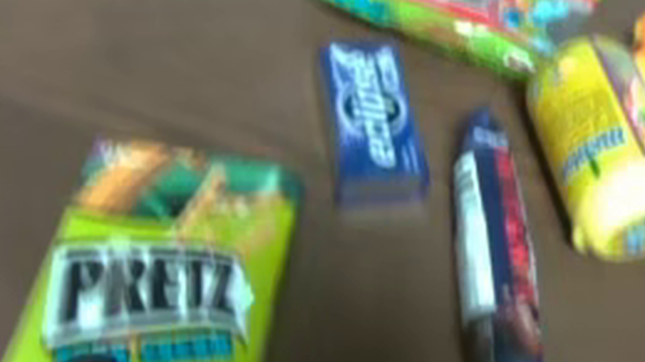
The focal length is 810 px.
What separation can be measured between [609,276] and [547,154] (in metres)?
0.062

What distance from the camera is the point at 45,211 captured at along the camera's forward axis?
1.131 feet

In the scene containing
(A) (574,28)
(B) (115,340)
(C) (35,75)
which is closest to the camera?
(B) (115,340)

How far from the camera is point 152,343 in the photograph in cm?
28.1

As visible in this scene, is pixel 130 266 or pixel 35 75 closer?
pixel 130 266

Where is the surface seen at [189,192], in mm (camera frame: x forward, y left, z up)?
(321, 47, -4)

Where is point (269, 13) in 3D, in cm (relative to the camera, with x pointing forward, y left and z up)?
(42.2, 2.5, 8.6)

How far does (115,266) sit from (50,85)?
11.9 cm

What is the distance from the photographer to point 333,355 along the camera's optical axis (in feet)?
1.042

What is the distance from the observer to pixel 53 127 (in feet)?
1.207

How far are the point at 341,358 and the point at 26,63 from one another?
19.5 cm

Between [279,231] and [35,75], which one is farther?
[35,75]

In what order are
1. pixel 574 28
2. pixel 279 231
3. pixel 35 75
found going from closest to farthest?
pixel 279 231, pixel 35 75, pixel 574 28

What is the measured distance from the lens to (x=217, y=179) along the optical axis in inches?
12.81

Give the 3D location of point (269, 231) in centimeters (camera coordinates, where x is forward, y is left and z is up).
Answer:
(31.4, 1.8, -1.8)

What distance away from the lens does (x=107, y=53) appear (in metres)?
0.395

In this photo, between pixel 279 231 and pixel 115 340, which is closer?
pixel 115 340

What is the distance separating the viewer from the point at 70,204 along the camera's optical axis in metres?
0.347

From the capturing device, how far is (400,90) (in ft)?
1.212

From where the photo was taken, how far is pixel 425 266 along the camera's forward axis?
1.125 feet

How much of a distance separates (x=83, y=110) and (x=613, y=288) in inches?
9.61

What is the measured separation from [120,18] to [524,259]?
22.6cm

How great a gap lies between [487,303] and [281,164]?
4.49 inches
